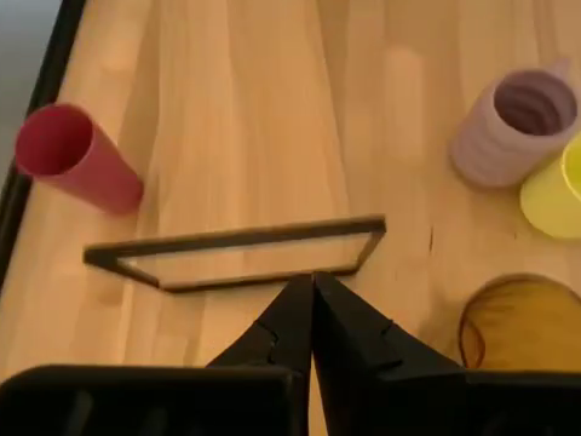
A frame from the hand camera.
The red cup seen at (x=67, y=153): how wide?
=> I'd put it at 7cm.
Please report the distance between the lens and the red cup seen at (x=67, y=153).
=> Estimated at 40cm.
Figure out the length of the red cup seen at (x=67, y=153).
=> I'd say 13cm.
